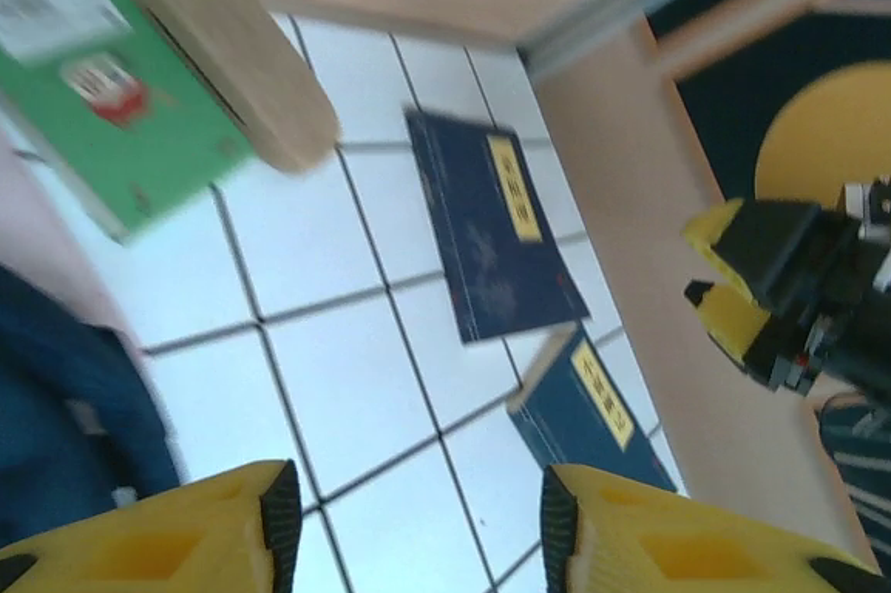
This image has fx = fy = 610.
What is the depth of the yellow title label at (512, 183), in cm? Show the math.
Real size ≈ 9.7 cm
Edges: (497, 137), (531, 241)
Size in pixels = √((531 − 497)² + (241 − 137)²) = 109 px
Depth = focal length × real size ÷ size in pixels = 610 × 9.7 ÷ 109 = 54.3 cm
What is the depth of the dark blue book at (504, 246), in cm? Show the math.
Real size ≈ 17.9 cm
Edges: (473, 122), (525, 329)
Size in pixels = √((525 − 473)² + (329 − 122)²) = 213 px
Depth = focal length × real size ÷ size in pixels = 610 × 17.9 ÷ 213 = 51.3 cm
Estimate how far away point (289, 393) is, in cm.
32.6
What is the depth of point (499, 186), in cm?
51.0
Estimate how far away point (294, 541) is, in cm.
9.3
